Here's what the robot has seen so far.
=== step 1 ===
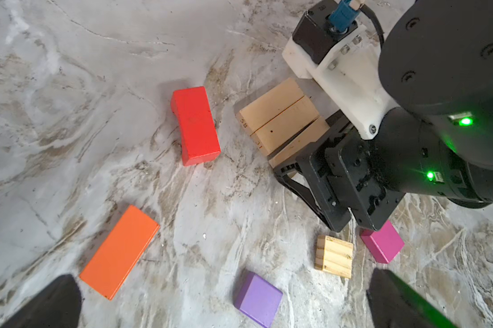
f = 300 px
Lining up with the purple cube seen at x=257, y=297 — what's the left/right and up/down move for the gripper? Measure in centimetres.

Right 2.7 cm; down 14.8 cm

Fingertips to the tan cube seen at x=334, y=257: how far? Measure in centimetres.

22.1 cm

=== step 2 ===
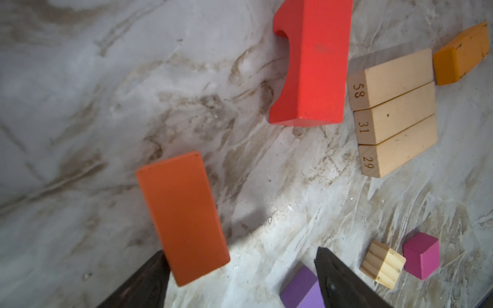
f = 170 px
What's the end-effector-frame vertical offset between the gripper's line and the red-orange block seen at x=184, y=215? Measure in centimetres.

Up 2.7 cm

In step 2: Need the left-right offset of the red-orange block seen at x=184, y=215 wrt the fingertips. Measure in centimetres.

Left 2.9 cm

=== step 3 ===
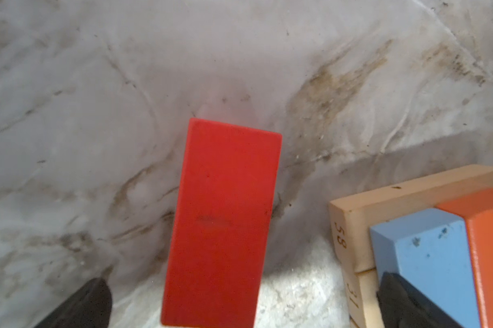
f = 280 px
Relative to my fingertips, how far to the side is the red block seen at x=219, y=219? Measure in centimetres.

Left 0.9 cm

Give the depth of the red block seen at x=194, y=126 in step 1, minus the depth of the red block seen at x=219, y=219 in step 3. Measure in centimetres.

17.4 cm

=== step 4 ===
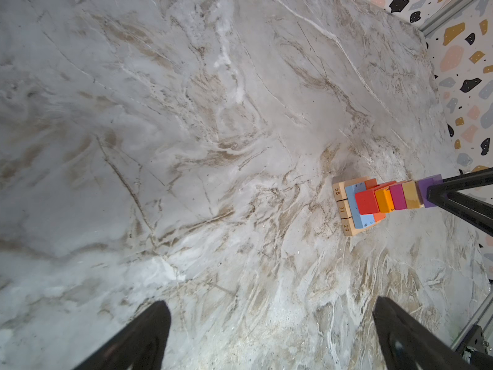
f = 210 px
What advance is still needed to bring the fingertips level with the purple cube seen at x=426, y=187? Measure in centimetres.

14.8 cm

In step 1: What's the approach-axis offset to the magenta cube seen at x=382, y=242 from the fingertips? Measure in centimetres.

15.2 cm

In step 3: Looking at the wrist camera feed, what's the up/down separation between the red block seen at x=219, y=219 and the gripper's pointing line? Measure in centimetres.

Up 2.4 cm

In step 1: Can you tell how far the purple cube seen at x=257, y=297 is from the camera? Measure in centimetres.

25.1 cm

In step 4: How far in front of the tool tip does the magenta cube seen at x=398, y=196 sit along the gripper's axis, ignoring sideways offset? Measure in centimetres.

16.6 cm

